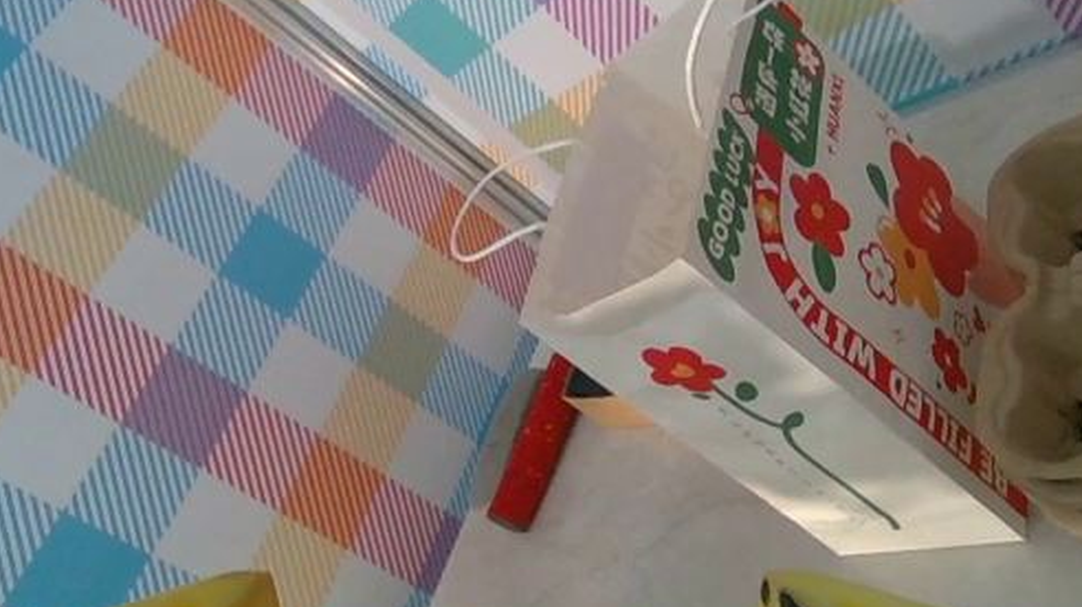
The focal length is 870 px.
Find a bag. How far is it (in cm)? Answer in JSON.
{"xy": [768, 276], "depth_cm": 37.5}
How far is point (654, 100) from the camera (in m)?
0.504
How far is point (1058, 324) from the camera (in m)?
0.403
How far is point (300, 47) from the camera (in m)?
0.968
